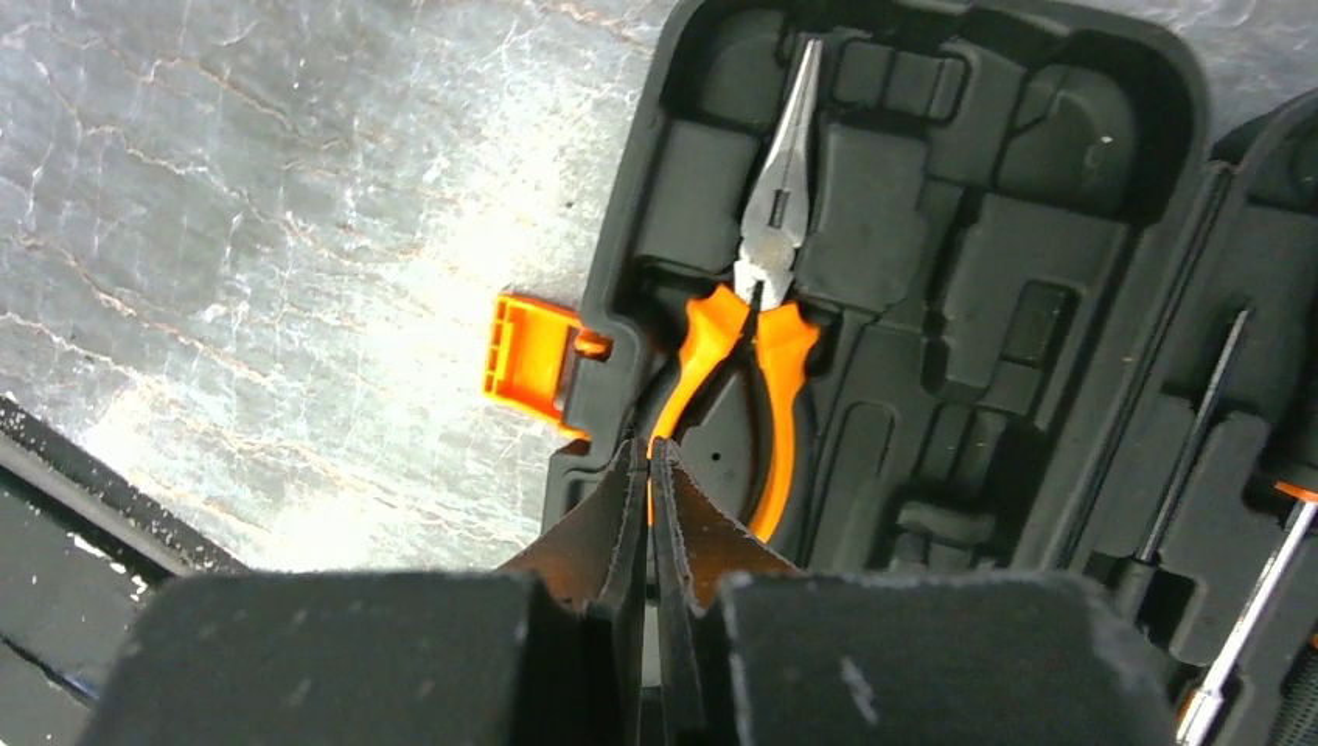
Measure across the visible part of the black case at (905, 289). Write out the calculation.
True size ≈ 20.3 cm
Edges: (608, 211), (1294, 391)
Size in pixels = √((1294 - 608)² + (391 - 211)²) = 709 px
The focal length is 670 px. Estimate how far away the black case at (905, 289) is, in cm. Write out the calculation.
Depth = focal length · true size / size in pixels = 670 · 20.3 / 709 = 19.2 cm
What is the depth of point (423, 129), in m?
0.22
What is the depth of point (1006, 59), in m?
0.19
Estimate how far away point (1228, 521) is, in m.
0.19
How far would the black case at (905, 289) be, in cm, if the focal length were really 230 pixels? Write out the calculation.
Depth = focal length · true size / size in pixels = 230 · 20.3 / 709 = 6.6 cm
